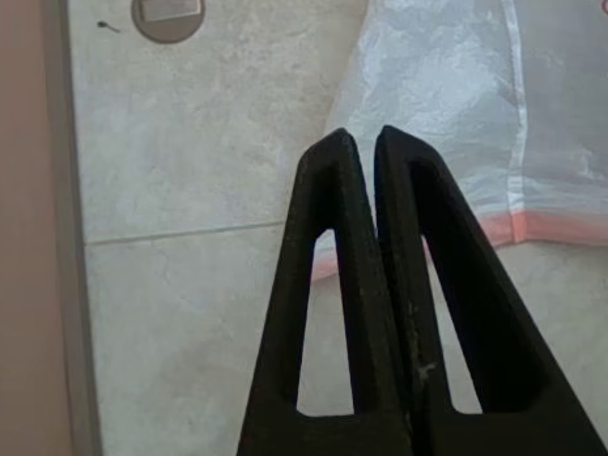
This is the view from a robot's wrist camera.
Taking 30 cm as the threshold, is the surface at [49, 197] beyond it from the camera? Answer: Yes.
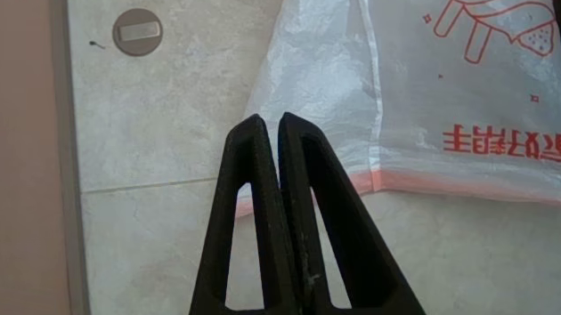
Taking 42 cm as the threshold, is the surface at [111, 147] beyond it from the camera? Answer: Yes.
